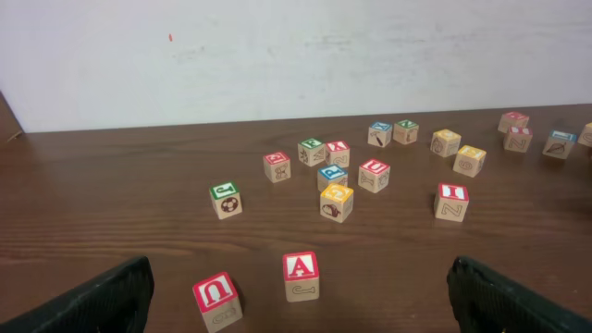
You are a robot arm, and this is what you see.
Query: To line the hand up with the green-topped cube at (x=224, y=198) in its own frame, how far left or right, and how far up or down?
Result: Move 8.7 cm to the left and 11.8 cm down.
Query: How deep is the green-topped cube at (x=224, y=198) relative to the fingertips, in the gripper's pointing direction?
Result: Something like 23.2 cm.
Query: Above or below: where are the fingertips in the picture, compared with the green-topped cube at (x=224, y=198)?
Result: The fingertips appear below the green-topped cube at (x=224, y=198) in the picture.
